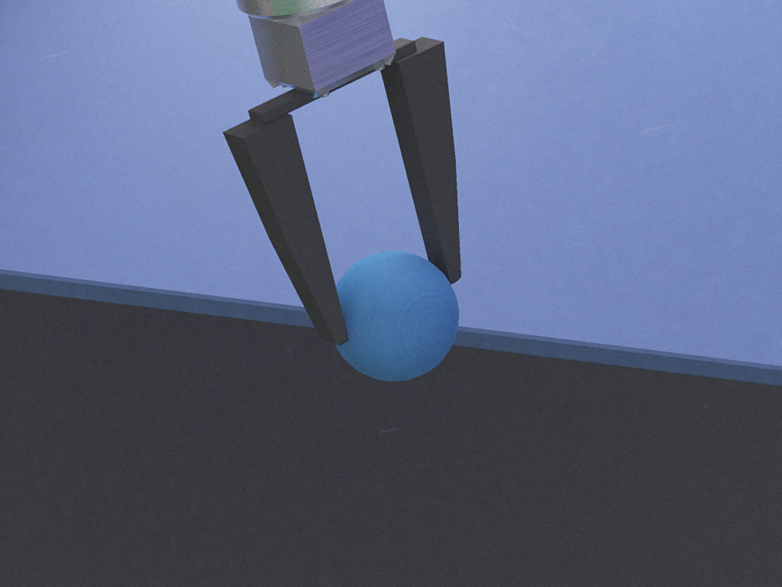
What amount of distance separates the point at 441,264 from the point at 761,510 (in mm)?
869

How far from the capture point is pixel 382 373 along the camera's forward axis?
1.208 meters

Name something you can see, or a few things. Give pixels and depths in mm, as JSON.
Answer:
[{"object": "ball", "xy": [396, 316], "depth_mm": 1190}]

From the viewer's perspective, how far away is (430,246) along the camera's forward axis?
4.041 feet

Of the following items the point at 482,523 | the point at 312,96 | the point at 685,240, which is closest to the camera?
the point at 312,96

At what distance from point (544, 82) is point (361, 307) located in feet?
0.953

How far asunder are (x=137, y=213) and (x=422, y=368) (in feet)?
0.860

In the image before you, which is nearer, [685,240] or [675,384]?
[685,240]

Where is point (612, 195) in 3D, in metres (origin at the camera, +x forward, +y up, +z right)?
(1.405, 0.058, 0.130)

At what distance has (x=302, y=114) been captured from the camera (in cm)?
142.0

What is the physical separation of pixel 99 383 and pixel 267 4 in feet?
3.211

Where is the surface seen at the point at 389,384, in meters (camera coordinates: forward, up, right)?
(2.061, -0.078, -0.001)

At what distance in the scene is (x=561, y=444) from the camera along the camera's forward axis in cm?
204.4

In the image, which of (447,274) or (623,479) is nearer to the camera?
(447,274)

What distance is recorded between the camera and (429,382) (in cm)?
206.2

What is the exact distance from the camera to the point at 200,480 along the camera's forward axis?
79.84 inches

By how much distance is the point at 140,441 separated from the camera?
2.039m

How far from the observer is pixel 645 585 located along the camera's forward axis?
6.570 feet
